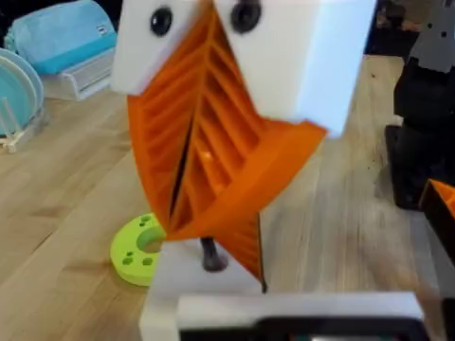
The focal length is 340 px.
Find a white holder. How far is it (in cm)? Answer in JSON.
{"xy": [12, 140], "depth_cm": 51.4}
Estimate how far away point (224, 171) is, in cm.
12.1
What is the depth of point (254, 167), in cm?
11.2
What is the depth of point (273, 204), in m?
0.43
